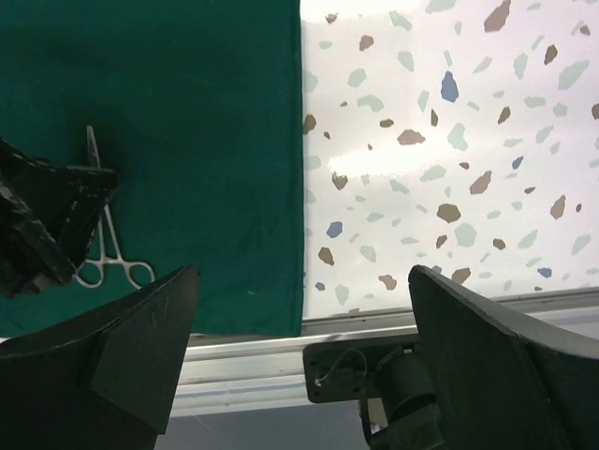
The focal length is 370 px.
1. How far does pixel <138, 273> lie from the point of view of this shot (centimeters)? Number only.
31.7
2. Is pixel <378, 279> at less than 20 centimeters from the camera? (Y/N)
N
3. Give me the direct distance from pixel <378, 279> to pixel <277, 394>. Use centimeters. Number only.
16.3
